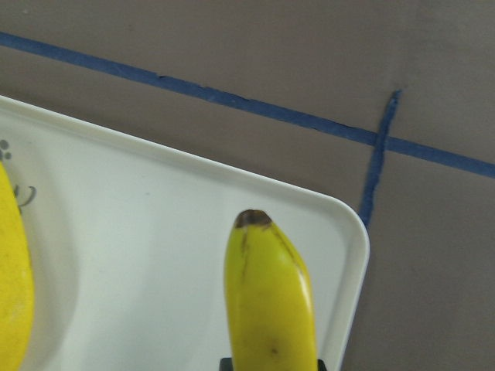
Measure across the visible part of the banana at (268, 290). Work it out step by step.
Real span ≈ 3.7 cm
Opposite edges: (225, 294), (310, 288)
Apparent span = √((310 - 225)² + (294 - 288)²) = 85 px
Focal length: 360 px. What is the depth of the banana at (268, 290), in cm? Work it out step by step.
Distance = focal length · real span / apparent span = 360 · 3.7 / 85 = 15.7 cm
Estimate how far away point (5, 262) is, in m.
0.228
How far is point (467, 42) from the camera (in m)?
0.259
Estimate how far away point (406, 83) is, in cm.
25.8
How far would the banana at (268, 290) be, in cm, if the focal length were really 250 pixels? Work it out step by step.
Distance = focal length · real span / apparent span = 250 · 3.7 / 85 = 10.9 cm
